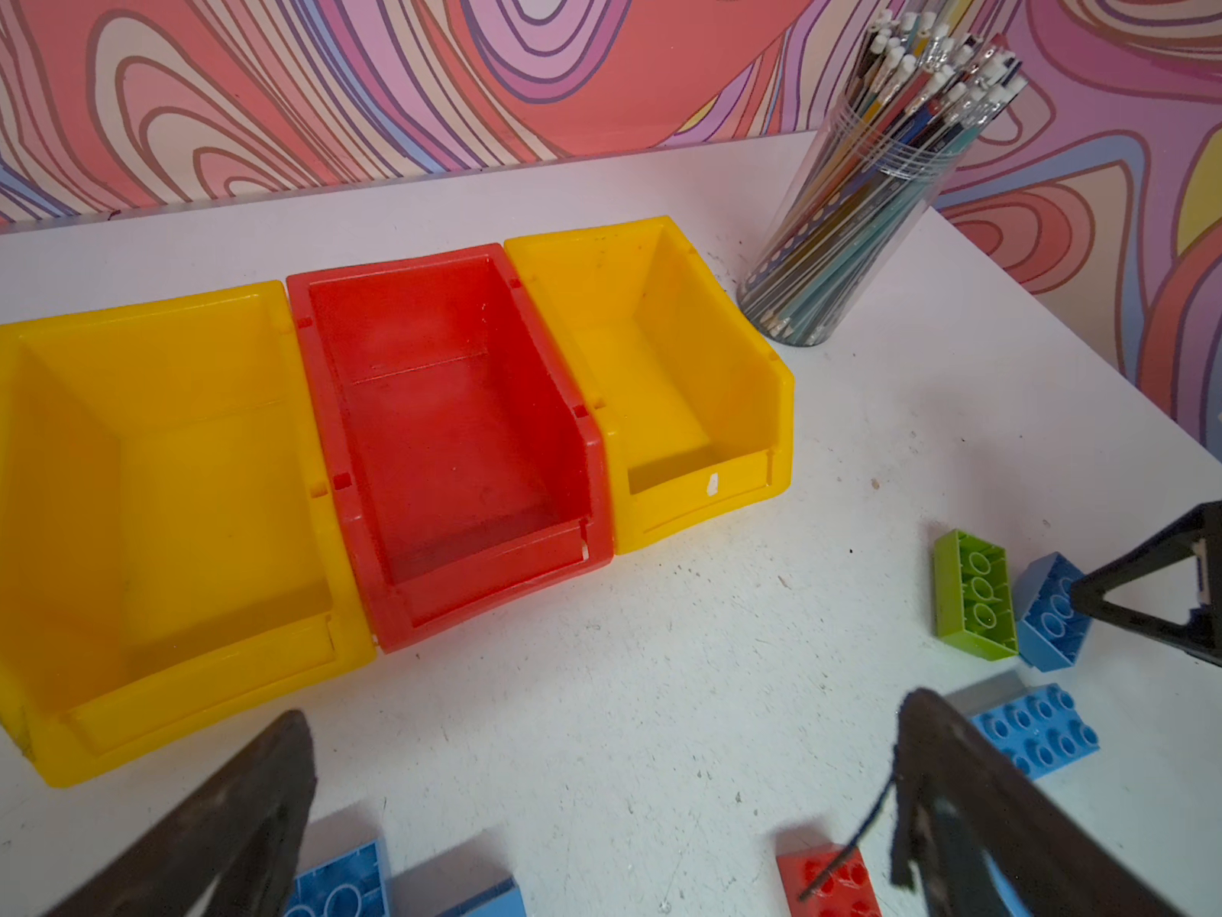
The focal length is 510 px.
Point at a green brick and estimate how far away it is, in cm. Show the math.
Position in the image: (972, 609)
Edges: (936, 599), (1009, 591)
Size in the image = sqrt((1009 - 936)**2 + (599 - 591)**2) = 73 px
Physical size ~ 4.5 cm
Distance = focal length * physical size / size in the image = 510 * 4.5 / 73 = 31.4 cm
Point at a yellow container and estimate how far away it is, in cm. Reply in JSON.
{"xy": [157, 597], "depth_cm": 25.3}
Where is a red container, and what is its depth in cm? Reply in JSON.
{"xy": [463, 447], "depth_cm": 32.0}
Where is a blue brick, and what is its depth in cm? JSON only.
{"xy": [1039, 730], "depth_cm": 26.8}
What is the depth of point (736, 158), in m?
0.557
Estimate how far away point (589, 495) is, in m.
0.251
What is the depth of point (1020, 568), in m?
0.341
